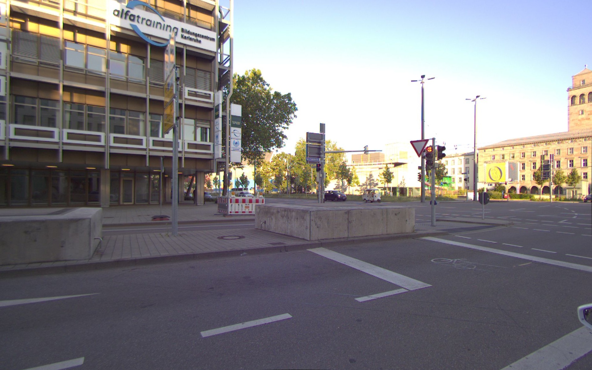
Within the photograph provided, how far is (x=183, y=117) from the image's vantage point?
25.2 meters

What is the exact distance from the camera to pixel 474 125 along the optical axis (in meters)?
43.9

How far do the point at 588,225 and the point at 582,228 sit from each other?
1.53 meters

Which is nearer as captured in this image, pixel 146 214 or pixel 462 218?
pixel 462 218

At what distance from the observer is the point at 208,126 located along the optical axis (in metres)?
26.0

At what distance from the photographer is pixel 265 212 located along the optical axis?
9.88 metres

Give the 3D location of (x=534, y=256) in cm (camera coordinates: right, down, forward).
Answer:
(523, 147, 672)

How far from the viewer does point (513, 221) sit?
43.2 feet

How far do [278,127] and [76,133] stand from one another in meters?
20.1

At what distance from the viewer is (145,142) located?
22.1 m

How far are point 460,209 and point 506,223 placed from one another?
9.50 m

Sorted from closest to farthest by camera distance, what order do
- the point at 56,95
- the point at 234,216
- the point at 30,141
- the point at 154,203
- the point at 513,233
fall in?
the point at 513,233 < the point at 234,216 < the point at 30,141 < the point at 56,95 < the point at 154,203

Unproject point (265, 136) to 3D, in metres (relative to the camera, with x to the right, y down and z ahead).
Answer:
(-4.41, -6.45, 40.42)

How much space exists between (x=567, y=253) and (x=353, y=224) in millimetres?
4931

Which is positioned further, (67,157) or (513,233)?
(67,157)

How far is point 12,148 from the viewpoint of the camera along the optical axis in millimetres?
18900

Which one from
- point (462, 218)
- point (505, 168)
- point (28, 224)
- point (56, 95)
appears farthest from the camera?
point (505, 168)

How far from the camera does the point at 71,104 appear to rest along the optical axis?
21.6 meters

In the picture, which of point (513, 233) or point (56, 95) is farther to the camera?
point (56, 95)

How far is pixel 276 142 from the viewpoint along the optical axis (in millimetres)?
33945

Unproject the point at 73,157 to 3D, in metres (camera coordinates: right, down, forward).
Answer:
(-15.24, -1.92, 20.58)

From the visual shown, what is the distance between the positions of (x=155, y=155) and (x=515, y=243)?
23.1m

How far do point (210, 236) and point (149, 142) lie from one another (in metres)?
17.1
